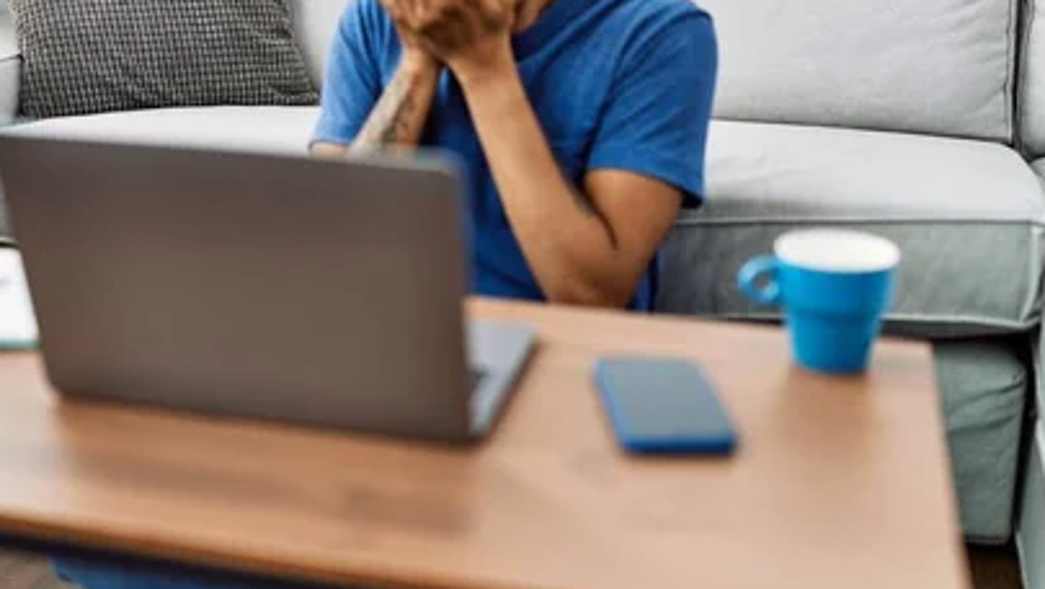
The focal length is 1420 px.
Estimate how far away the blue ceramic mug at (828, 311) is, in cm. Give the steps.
Edges: (736, 283), (894, 283)
Real size parallel to the image plane ≈ 10.8 cm
Apparent size = 894 - 736 = 158 px
Distance from the camera = focal length * real size / apparent size = 1420 * 10.8 / 158 = 97.1 cm
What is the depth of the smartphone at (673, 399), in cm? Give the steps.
Edges: (594, 363), (735, 448)
Real size parallel to the image plane ≈ 10.5 cm
Apparent size = sqrt((735 - 594)^2 + (448 - 363)^2) = 165 px
Distance from the camera = focal length * real size / apparent size = 1420 * 10.5 / 165 = 90.4 cm
